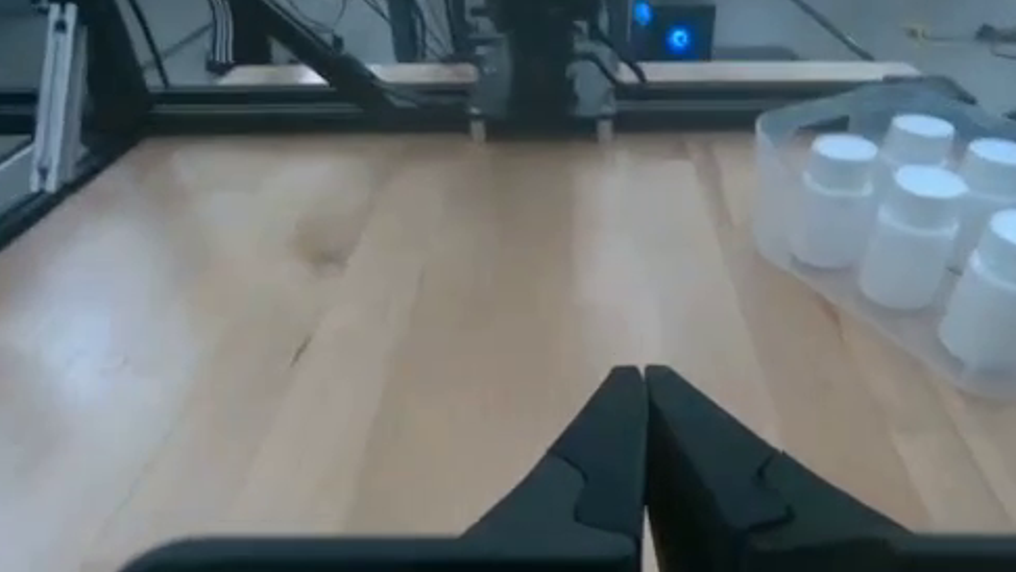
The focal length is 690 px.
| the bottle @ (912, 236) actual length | 0.078 metres |
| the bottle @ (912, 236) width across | 0.039 metres |
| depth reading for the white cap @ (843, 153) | 0.378 metres |
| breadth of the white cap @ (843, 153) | 0.033 metres |
